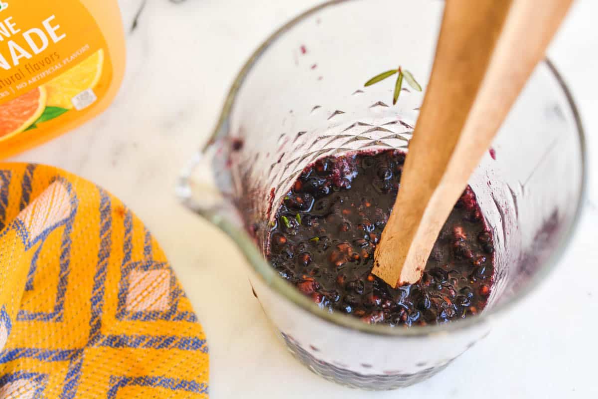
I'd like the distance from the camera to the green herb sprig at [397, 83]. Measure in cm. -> The depth is 31.6 centimeters.
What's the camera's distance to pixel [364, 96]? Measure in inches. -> It's roughly 12.7 inches from the lens.
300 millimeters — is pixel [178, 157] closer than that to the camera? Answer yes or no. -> No
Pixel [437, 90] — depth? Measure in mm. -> Roughly 239 millimeters from the viewpoint.
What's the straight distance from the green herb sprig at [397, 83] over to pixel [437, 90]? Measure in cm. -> Approximately 7.7 centimeters.
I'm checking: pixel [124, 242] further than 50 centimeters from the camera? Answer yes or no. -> No
